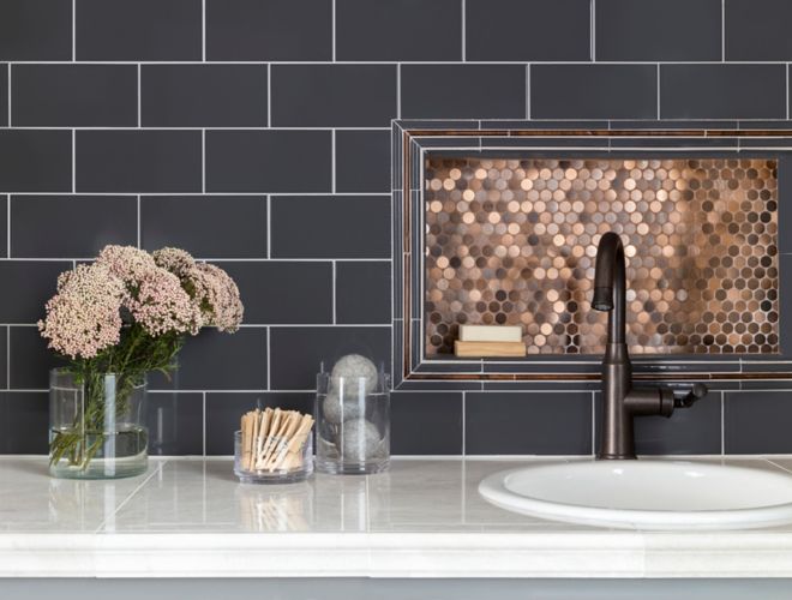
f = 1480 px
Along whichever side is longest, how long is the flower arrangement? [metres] 0.28 m
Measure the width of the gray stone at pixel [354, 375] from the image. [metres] 0.06 m
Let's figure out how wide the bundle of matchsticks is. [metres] 0.09 m
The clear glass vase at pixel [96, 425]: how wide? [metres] 0.11 m
